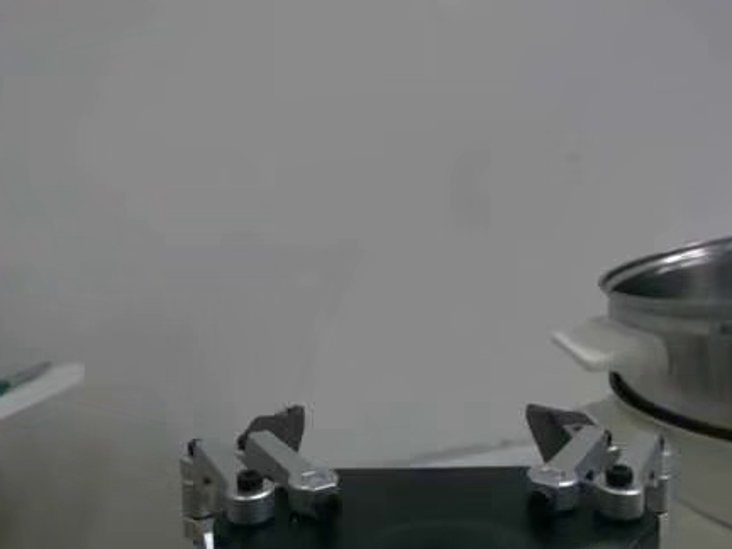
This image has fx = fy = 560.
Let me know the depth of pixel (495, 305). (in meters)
0.658 m
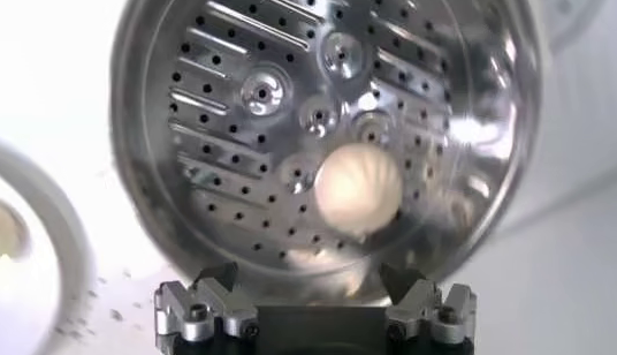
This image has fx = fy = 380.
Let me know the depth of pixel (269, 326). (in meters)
0.152 m
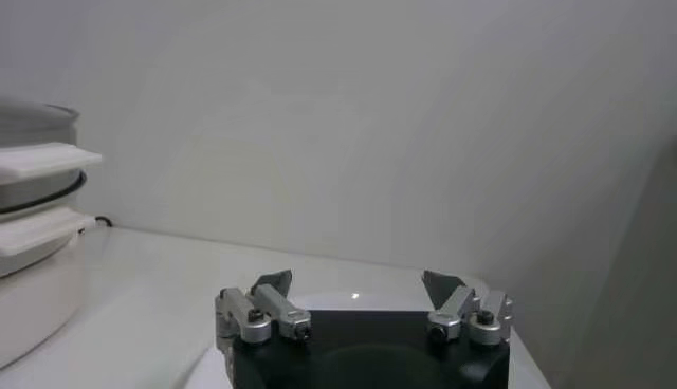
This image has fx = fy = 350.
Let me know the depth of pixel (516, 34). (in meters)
0.493 m
